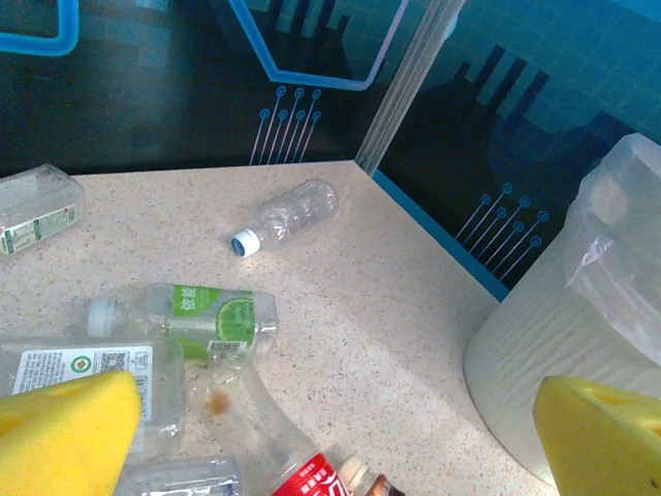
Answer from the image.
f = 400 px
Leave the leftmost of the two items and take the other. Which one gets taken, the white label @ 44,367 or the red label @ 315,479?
The red label
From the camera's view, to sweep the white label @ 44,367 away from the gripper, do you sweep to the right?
No
